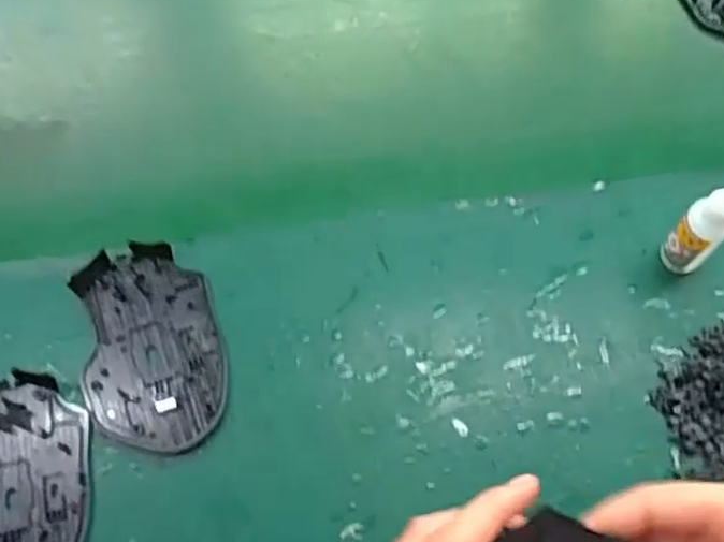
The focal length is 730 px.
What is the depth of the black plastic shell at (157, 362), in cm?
39.0
